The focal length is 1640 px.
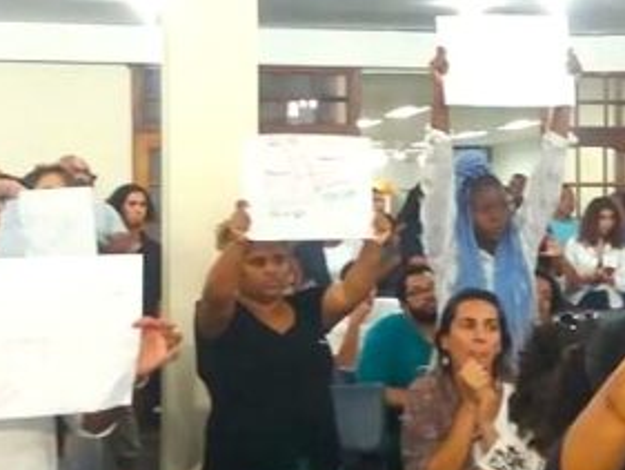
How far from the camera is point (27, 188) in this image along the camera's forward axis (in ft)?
14.6

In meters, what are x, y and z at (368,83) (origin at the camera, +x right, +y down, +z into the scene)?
(0.38, -1.02, 11.09)

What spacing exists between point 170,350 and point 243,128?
208cm

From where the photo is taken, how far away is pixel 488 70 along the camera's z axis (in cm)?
437

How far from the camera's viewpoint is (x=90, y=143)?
10922mm

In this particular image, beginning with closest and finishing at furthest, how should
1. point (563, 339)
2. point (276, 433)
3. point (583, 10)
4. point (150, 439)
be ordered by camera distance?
1. point (563, 339)
2. point (276, 433)
3. point (150, 439)
4. point (583, 10)

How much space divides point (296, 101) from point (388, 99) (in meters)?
0.64

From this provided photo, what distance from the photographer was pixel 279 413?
416 cm

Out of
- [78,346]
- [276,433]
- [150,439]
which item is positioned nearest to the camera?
[78,346]

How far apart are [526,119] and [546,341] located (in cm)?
560

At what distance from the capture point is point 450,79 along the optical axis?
439 centimetres

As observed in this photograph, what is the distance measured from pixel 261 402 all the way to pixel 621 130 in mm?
7619

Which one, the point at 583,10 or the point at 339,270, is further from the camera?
the point at 583,10

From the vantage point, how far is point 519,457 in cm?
349

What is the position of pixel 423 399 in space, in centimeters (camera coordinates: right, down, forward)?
(26, 39, 384)

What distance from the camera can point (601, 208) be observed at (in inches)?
327

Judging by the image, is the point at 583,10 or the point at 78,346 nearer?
the point at 78,346

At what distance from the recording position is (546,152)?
473 cm

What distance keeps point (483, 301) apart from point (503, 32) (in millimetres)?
848

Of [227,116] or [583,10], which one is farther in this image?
[583,10]

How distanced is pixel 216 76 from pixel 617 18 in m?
6.46

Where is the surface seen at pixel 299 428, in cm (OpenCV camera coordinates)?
(-3, 49, 417)

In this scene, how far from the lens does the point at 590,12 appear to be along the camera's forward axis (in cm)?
1042
